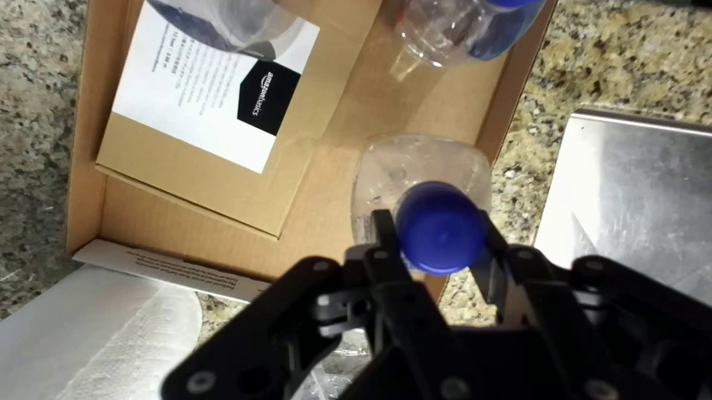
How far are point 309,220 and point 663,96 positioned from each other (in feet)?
1.130

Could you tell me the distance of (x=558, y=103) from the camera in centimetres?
37.0

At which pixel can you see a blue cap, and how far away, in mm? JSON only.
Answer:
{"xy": [445, 239], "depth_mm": 148}

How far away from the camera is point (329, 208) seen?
0.387 metres

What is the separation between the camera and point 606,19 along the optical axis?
1.154 feet

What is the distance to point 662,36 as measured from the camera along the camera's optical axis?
1.167 ft

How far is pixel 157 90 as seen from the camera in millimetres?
333

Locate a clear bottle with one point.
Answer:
[414, 164]

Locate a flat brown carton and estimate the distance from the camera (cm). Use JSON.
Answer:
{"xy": [184, 183], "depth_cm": 35.8}

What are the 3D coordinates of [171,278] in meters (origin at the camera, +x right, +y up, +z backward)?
(-0.171, -0.071, -0.374)

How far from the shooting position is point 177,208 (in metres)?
0.383

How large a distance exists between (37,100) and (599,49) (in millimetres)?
494

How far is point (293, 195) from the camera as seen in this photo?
14.43 inches

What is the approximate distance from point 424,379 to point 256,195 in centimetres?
31.2

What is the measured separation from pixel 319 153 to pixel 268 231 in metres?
0.086

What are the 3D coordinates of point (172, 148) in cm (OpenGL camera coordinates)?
(-15.9, 4.5, -34.7)

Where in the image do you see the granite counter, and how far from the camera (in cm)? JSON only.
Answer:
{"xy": [38, 128], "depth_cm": 36.4}

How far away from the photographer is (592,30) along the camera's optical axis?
35.4 centimetres

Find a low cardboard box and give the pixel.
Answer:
(345, 183)

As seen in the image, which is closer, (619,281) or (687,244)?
(619,281)

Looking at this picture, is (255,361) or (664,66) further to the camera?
(664,66)

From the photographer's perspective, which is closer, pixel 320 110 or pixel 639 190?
pixel 320 110
